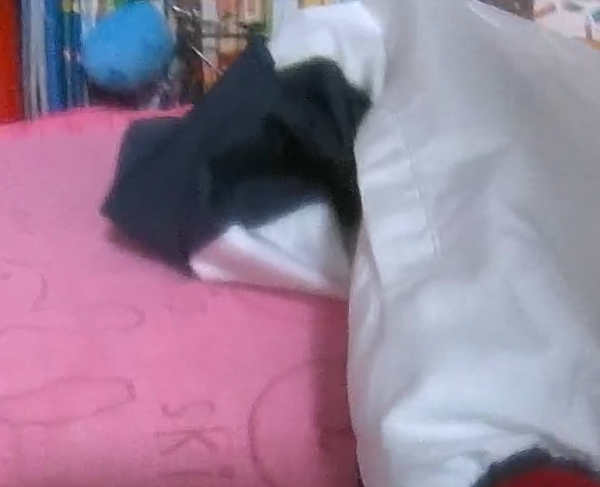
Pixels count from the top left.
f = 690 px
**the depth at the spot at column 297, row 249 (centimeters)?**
26.3

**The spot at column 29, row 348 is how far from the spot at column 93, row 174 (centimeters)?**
20.5

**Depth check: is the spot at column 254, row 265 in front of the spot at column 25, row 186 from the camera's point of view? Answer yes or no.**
yes

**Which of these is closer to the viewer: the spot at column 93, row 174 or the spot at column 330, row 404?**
spot at column 330, row 404

